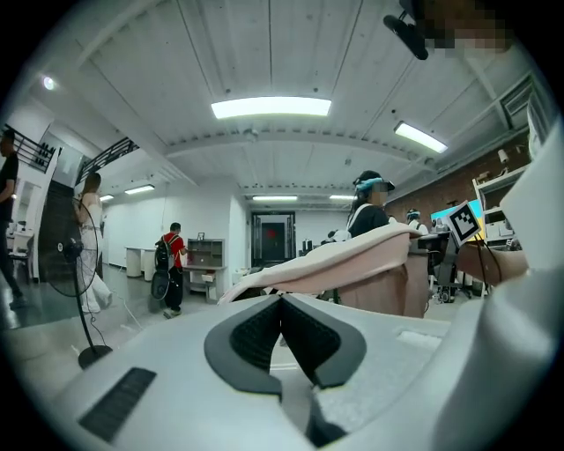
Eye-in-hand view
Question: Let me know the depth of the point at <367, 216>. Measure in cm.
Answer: 61.4 centimetres or so.

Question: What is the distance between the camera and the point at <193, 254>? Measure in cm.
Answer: Estimated at 272.5 centimetres.

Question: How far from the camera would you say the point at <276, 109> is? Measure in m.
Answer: It's 1.100 metres away.

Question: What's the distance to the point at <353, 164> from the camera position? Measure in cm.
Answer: 262.6 centimetres, roughly.

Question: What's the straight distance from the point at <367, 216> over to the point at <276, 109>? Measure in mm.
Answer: roughly 1335 millimetres

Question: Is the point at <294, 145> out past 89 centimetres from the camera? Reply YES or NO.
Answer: YES

